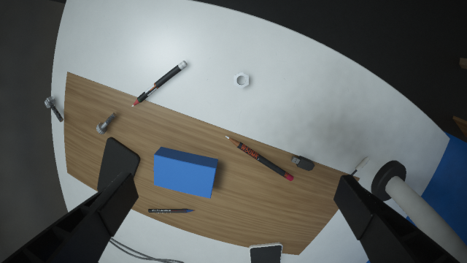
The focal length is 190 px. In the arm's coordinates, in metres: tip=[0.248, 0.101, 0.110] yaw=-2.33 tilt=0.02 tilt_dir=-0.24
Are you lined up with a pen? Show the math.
Pen: at (261, 159)
Where the gripper would land: (238, 107)
Offset right in the image: about 0.035 m
Offset up in the image: about -0.074 m
Image right, in the arm's axes = (cos(yaw), sin(yaw)) = (cos(-2.33), sin(-2.33)) = (-0.688, -0.725)
Image up, in the arm's axes = (-sin(yaw), cos(yaw)) = (0.725, -0.688)
Move = offset right * image right + offset up * image up = 0.035 * (-0.688, -0.725) + (-0.074) * (0.725, -0.688) = (-0.078, 0.026) m
Goal = tip + move = (0.248, 0.101) + (-0.078, 0.026) = (0.170, 0.127) m
Length of the move = sqrt((-0.078)^2 + 0.026^2) = 0.082 m
Lined up (within 0.02 m)? 0.082 >= 0.02, so no
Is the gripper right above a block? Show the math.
Block: at (184, 172)
Where the gripper would land: (238, 107)
Offset right in the image: about -0.075 m
Offset up in the image: about -0.086 m
Image right, in the arm's axes = (cos(yaw), sin(yaw)) = (cos(-2.33), sin(-2.33)) = (-0.688, -0.725)
Image up, in the arm's axes = (-sin(yaw), cos(yaw)) = (0.725, -0.688)
Move = offset right * image right + offset up * image up = -0.075 * (-0.688, -0.725) + (-0.086) * (0.725, -0.688) = (-0.011, 0.114) m
Goal = tip + move = (0.248, 0.101) + (-0.011, 0.114) = (0.237, 0.215) m
Length of the move = sqrt((-0.011)^2 + 0.114^2) = 0.115 m
Lined up (within 0.02 m)? 0.115 >= 0.02, so no
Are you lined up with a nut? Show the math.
Nut: at (241, 85)
Where the gripper would land: (238, 107)
Offset right in the image: about 0.004 m
Offset up in the image: about 0.032 m
Image right, in the arm's axes = (cos(yaw), sin(yaw)) = (cos(-2.33), sin(-2.33)) = (-0.688, -0.725)
Image up, in the arm's axes = (-sin(yaw), cos(yaw)) = (0.725, -0.688)
Move = offset right * image right + offset up * image up = 0.004 * (-0.688, -0.725) + 0.032 * (0.725, -0.688) = (0.020, -0.025) m
Goal = tip + move = (0.248, 0.101) + (0.020, -0.025) = (0.268, 0.076) m
Length of the move = sqrt(0.020^2 + (-0.025)^2) = 0.032 m
Lined up (within 0.02 m)? 0.032 >= 0.02, so no
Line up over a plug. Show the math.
Plug: at (303, 163)
Where the gripper would land: (238, 107)
Offset right in the image: about 0.099 m
Offset up in the image: about -0.080 m
Image right, in the arm's axes = (cos(yaw), sin(yaw)) = (cos(-2.33), sin(-2.33)) = (-0.688, -0.725)
Image up, in the arm's axes = (-sin(yaw), cos(yaw)) = (0.725, -0.688)
Move = offset right * image right + offset up * image up = 0.099 * (-0.688, -0.725) + (-0.080) * (0.725, -0.688) = (-0.126, -0.017) m
Goal = tip + move = (0.248, 0.101) + (-0.126, -0.017) = (0.122, 0.084) m
Length of the move = sqrt((-0.126)^2 + (-0.017)^2) = 0.127 m
Lined up before moving (within 0.02 m)? 0.127 >= 0.02, so no
